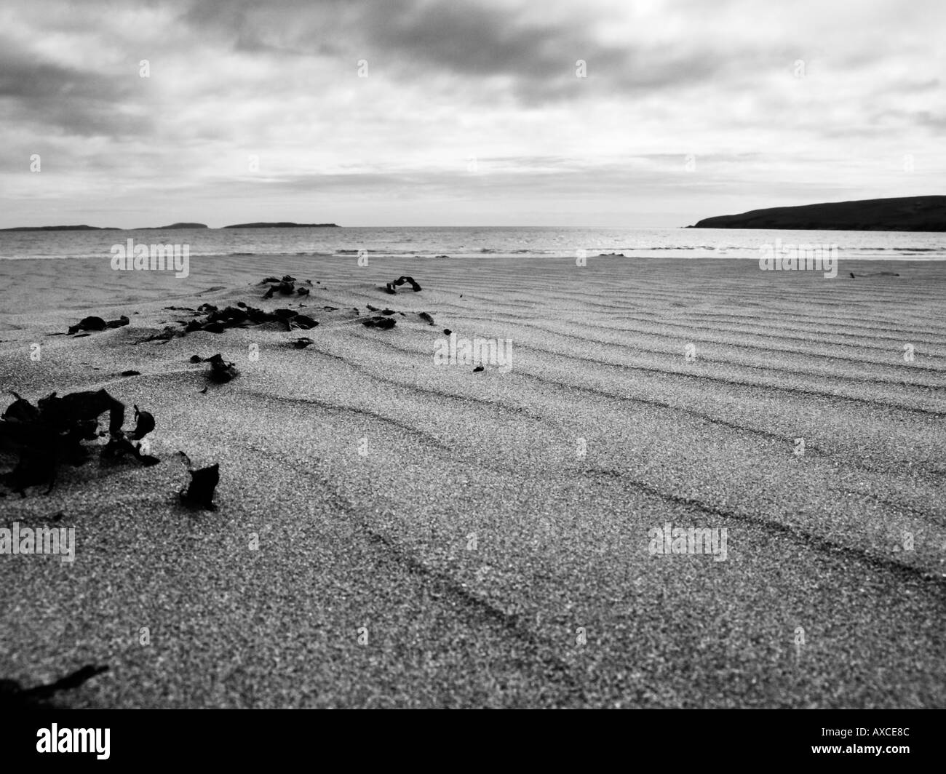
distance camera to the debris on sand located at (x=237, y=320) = 159.8 cm
